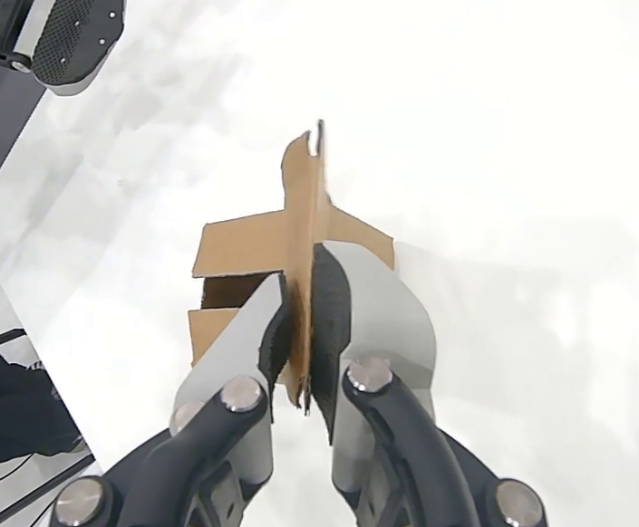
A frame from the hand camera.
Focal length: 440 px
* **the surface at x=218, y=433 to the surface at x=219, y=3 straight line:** 40.3 centimetres
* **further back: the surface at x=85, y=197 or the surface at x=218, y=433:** The surface at x=85, y=197
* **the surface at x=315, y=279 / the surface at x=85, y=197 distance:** 37.9 centimetres
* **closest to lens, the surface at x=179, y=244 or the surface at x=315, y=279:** The surface at x=315, y=279
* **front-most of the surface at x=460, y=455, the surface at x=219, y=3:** The surface at x=460, y=455
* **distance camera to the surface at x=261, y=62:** 34.8 centimetres
